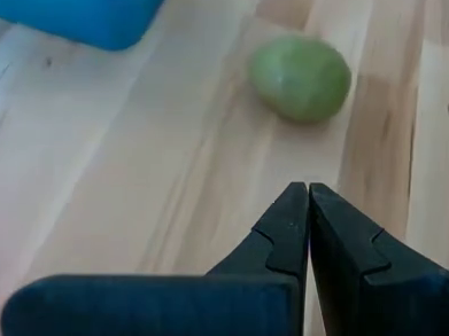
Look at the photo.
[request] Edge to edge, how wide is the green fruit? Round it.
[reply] Approximately 0.06 m
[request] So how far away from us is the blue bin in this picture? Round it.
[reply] Approximately 0.20 m
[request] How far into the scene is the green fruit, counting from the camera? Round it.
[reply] Approximately 0.20 m
